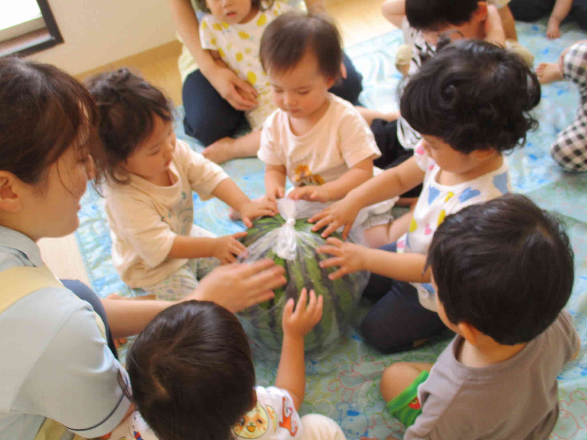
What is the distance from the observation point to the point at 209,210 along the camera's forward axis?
1683 mm

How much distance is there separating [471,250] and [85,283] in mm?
1317

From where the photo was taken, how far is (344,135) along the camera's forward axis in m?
1.29

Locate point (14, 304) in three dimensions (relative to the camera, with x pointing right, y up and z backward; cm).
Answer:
(-42, -13, -70)

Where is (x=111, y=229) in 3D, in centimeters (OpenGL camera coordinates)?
(-51, -3, -131)

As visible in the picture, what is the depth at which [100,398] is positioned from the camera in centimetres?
79

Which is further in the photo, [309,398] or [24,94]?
[309,398]

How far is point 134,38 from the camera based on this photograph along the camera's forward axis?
2561mm

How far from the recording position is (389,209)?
1448mm

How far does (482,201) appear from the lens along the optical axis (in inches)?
37.1

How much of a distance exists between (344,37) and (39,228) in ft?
6.78

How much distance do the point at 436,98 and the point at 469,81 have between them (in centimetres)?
7

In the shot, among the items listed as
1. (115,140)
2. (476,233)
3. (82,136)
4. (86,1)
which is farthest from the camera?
(86,1)

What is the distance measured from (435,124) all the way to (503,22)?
4.19ft

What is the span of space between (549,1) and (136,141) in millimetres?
2013

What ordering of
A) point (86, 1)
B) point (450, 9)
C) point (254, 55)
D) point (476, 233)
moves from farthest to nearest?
point (86, 1) → point (254, 55) → point (450, 9) → point (476, 233)

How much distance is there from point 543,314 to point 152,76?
7.78ft

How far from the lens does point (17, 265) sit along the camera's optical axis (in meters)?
0.76

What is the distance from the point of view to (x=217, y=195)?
141 cm

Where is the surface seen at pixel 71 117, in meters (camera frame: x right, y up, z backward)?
(-0.36, 0.17, -0.76)

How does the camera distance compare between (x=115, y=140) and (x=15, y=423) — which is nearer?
(x=15, y=423)

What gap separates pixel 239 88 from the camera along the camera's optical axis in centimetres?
182

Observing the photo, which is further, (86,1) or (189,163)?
(86,1)
